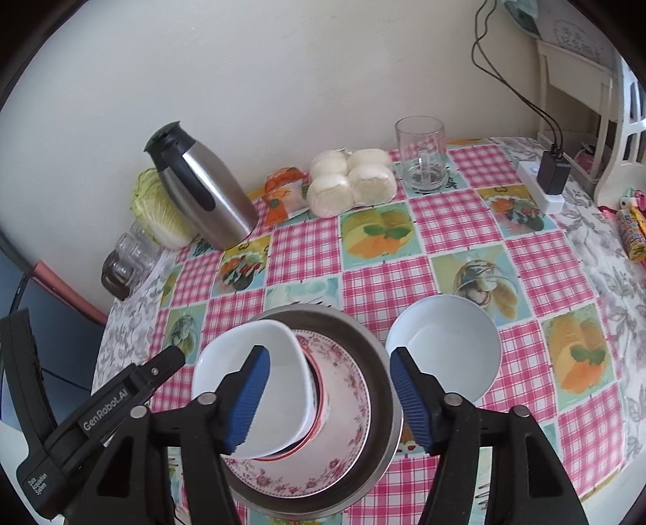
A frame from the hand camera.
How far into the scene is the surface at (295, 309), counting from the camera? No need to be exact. Maybe 28 cm.
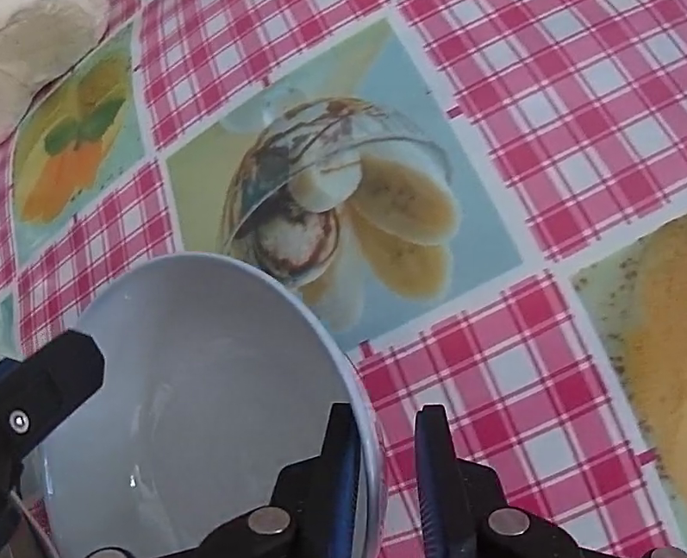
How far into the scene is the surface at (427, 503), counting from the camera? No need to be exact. Maybe 8 cm.
